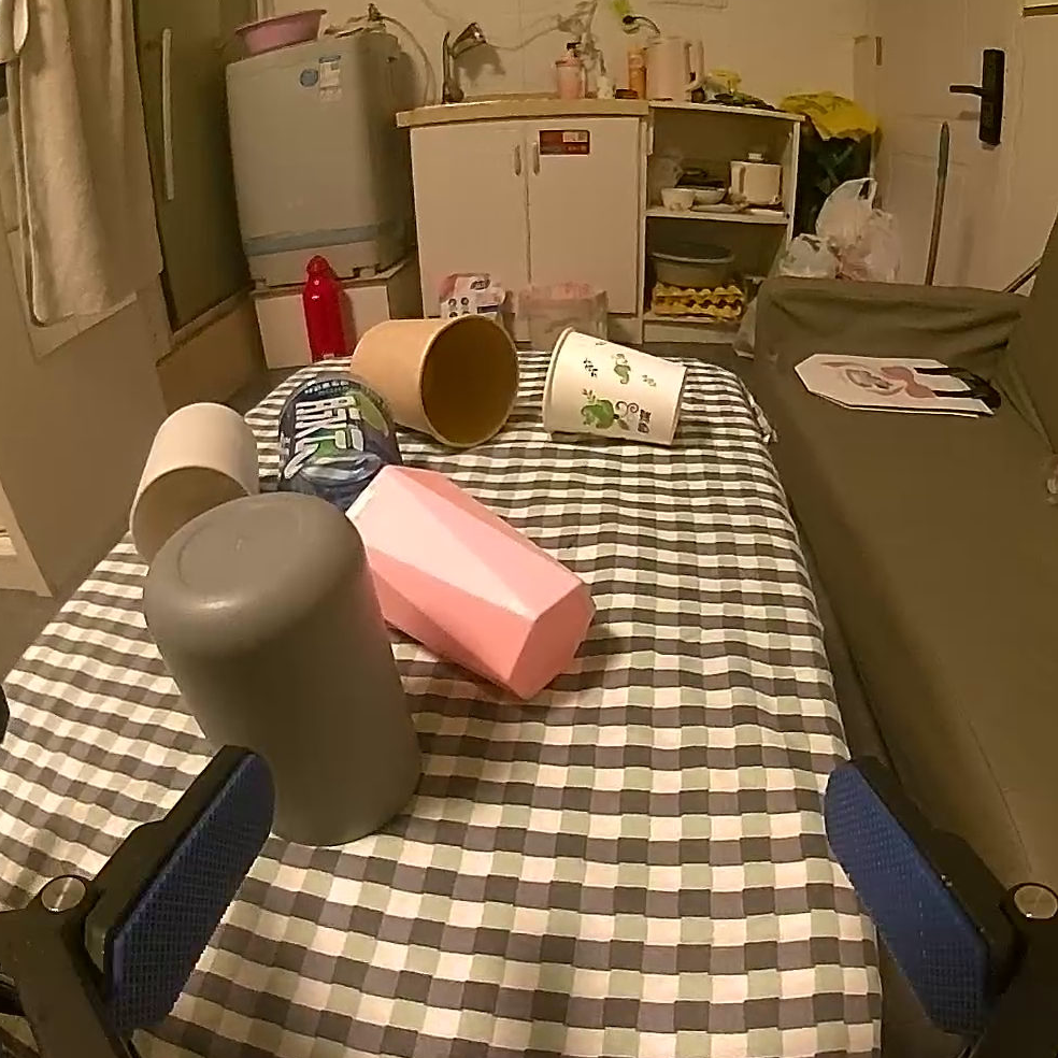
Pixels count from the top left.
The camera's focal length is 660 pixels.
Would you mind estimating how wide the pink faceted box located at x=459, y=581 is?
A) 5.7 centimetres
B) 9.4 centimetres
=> A)
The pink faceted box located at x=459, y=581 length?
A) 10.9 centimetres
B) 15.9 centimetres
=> A)
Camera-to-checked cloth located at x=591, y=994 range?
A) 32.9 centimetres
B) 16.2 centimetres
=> B)
